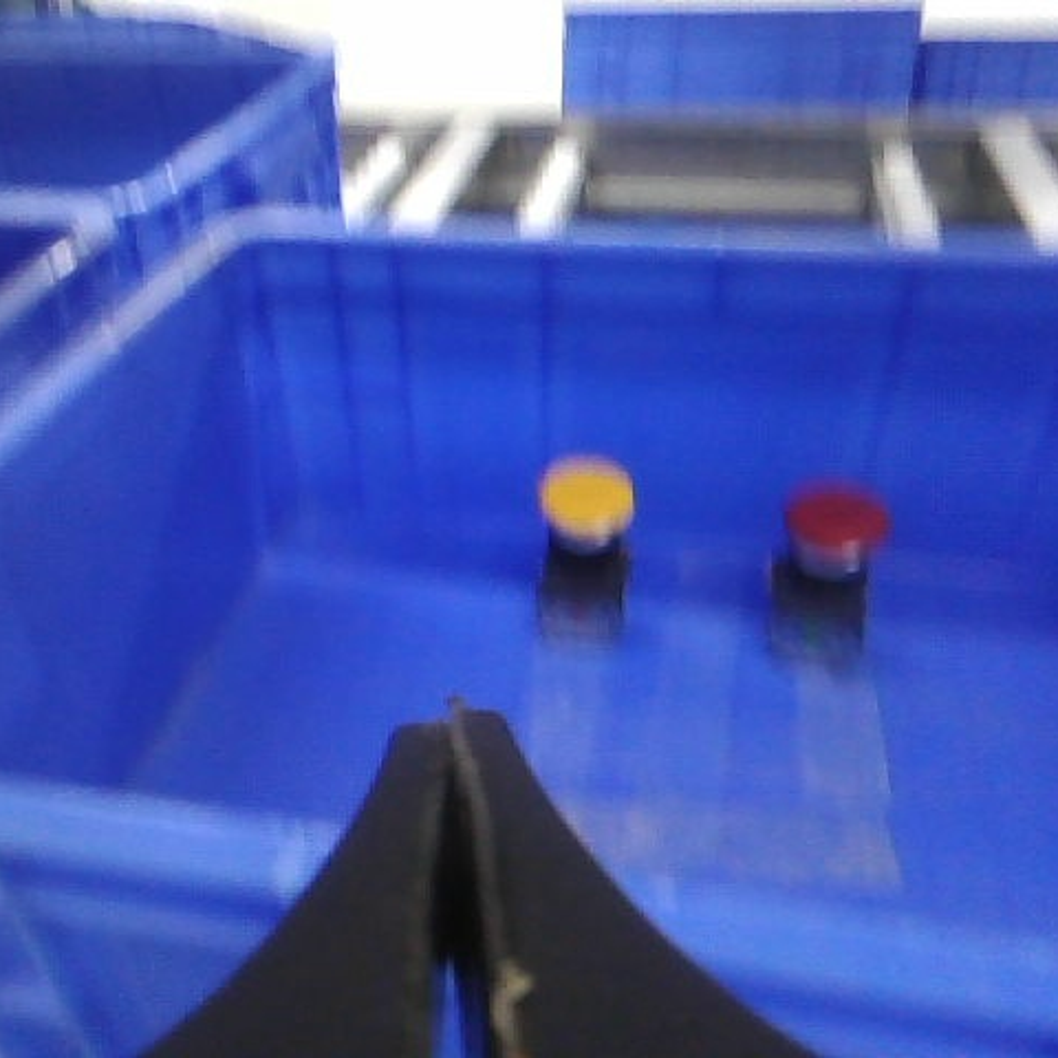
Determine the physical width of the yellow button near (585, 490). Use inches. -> about 1.3 in
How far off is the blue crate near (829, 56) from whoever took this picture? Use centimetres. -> about 98.0 cm
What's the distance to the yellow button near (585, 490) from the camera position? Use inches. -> about 16.0 in
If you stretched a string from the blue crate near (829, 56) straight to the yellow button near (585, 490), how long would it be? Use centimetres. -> about 75.8 cm
